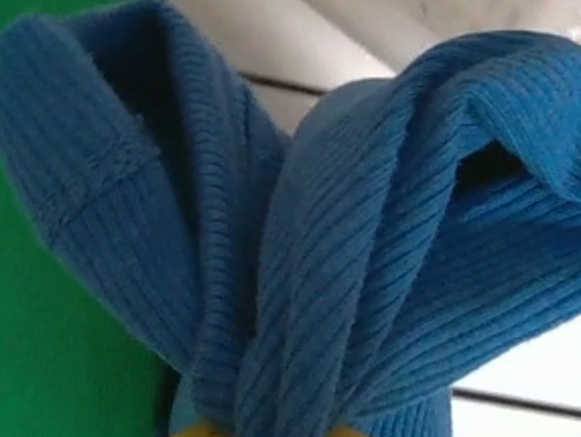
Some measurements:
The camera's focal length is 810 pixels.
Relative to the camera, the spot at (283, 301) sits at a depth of 82 mm.
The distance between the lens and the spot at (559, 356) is 312 mm.
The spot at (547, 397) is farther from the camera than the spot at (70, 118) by 215 mm.
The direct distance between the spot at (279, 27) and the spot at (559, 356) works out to 163 mm.
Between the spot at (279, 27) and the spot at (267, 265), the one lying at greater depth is the spot at (279, 27).
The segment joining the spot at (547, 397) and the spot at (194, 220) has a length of 250 mm.
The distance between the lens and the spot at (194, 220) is 94 mm.
